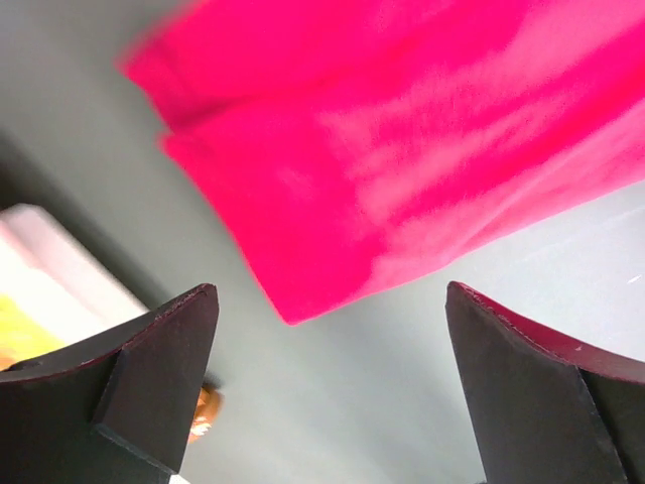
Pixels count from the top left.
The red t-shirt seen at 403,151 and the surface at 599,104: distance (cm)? 8.4 cm
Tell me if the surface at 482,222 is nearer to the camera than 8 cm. no
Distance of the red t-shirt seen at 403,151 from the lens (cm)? 18.8 cm
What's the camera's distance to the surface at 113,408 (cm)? 8.0 cm
